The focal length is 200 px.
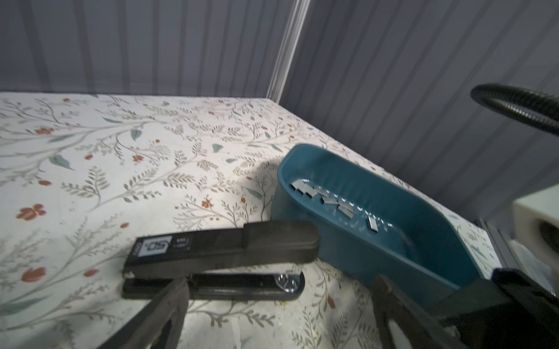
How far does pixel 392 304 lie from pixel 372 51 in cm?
64.8

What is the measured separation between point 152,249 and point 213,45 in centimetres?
51.8

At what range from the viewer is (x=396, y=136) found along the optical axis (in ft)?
1.890

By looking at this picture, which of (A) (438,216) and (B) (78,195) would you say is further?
(A) (438,216)

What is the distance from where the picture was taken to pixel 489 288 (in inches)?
5.05

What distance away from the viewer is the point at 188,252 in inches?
5.62

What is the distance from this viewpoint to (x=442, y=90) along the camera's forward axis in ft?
1.618

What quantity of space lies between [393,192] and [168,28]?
1.744ft

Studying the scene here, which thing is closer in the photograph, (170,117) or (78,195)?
(78,195)

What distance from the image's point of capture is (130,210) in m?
0.199

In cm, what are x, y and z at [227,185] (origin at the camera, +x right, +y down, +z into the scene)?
(-7.5, 1.5, 28.0)

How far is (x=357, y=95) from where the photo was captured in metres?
0.611

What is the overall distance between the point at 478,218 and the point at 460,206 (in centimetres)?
4.6

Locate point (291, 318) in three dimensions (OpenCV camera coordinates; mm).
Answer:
(10, 118, 172)

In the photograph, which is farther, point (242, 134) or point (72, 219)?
point (242, 134)

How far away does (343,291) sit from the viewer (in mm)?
210

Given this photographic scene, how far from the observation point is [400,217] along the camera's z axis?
0.323m
